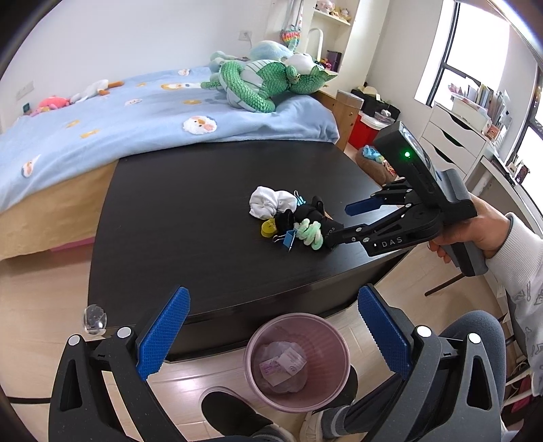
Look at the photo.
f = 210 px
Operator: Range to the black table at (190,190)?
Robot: Roughly 330 millimetres
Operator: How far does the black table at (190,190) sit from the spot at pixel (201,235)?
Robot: Roughly 101 millimetres
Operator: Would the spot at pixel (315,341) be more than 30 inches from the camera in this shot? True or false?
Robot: False
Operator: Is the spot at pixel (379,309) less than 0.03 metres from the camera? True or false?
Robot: False
